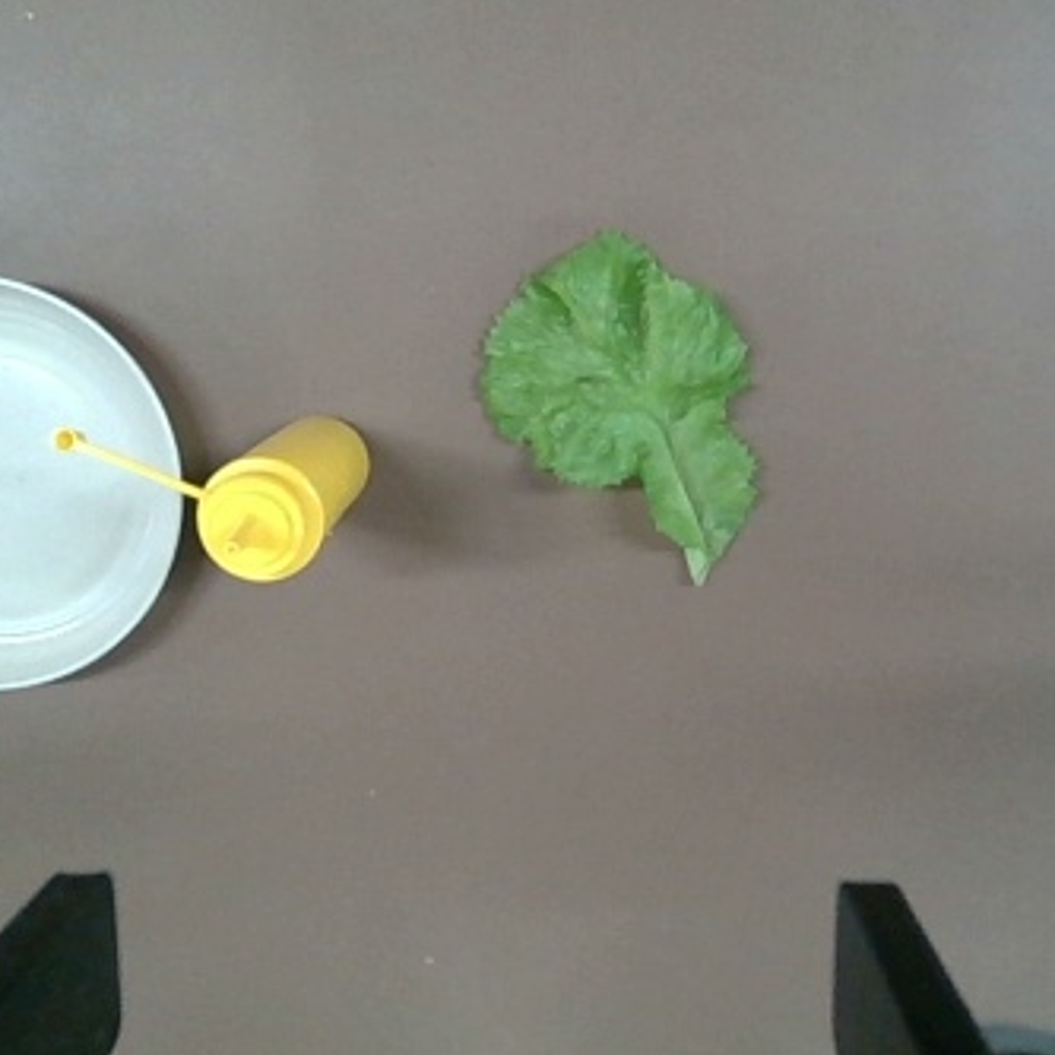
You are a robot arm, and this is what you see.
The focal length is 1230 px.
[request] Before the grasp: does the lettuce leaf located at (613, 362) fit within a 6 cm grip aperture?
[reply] Nope
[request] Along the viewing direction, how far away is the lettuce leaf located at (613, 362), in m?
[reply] 0.573 m
